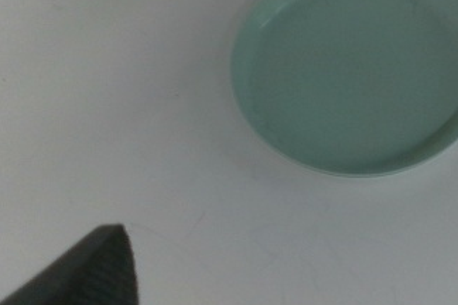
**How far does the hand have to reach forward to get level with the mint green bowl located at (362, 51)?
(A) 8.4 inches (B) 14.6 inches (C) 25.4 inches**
(B)

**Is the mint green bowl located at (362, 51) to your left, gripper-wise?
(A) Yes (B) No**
(B)

